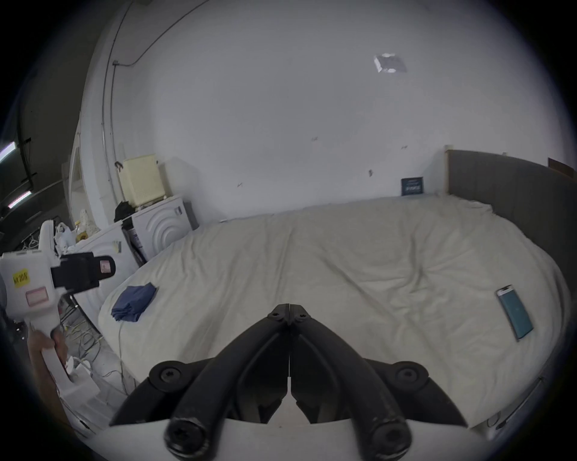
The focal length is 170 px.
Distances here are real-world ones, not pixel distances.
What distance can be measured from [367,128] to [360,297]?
41.40 inches

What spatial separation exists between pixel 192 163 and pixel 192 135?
265 mm

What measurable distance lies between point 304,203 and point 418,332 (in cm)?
109.6

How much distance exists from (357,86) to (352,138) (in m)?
0.381

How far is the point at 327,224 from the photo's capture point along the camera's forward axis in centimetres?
79.4

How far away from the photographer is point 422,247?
438 mm

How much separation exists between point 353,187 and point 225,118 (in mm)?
1122

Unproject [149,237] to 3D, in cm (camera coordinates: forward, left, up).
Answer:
(102.1, 105.9, -5.1)

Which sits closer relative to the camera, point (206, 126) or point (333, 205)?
point (333, 205)

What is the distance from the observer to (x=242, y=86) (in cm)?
96.8

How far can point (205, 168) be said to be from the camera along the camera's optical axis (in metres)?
1.339

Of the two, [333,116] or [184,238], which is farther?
[184,238]

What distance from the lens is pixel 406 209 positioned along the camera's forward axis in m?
0.743

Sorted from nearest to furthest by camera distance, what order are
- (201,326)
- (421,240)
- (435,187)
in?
1. (201,326)
2. (421,240)
3. (435,187)

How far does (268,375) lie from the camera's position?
6.0 cm

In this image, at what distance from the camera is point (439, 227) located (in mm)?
495

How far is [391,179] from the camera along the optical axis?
1007 mm

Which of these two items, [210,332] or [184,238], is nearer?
[210,332]

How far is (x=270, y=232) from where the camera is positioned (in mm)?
874

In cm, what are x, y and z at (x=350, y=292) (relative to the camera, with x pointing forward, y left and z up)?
(39.1, -15.5, -15.5)

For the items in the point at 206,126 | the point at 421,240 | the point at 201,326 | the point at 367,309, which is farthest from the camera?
the point at 206,126

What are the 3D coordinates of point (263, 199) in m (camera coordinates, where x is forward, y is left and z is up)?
(1.314, 0.200, 0.247)

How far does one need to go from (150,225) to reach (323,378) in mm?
1463
